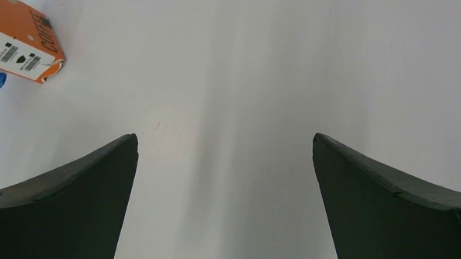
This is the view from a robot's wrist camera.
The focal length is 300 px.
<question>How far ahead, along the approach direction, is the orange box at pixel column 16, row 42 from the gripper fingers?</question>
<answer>0.220 m</answer>
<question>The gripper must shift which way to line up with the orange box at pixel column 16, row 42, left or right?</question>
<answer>left</answer>
